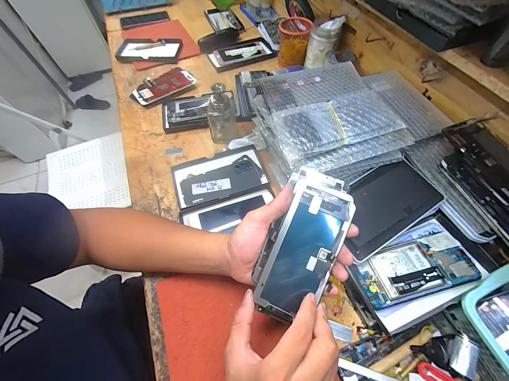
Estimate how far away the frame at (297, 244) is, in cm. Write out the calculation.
Edges: (330, 176), (274, 317)
Real span ≈ 18.3 cm
Span in the image = √((330 - 274)² + (317 - 176)²) = 152 px
Focal length ≈ 220 px
Distance from the camera = focal length · real span / span in the image = 220 · 18.3 / 152 = 26.5 cm
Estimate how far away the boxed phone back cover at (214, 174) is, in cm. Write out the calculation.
Edges: (174, 190), (263, 165)
Real span ≈ 18.8 cm
Span in the image = √((263 - 174)² + (190 - 165)²) = 92 px
Distance from the camera = focal length · real span / span in the image = 220 · 18.8 / 92 = 45.0 cm
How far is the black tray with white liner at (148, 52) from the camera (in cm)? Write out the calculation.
Edges: (117, 51), (180, 51)
Real span ≈ 19.4 cm
Span in the image = 180 - 117 = 63 px
Distance from the camera = focal length · real span / span in the image = 220 · 19.4 / 63 = 67.7 cm
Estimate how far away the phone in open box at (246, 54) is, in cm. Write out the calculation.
Edges: (210, 62), (270, 46)
Real span ≈ 19.2 cm
Span in the image = √((270 - 210)² + (62 - 46)²) = 62 px
Distance from the camera = focal length · real span / span in the image = 220 · 19.2 / 62 = 68.1 cm
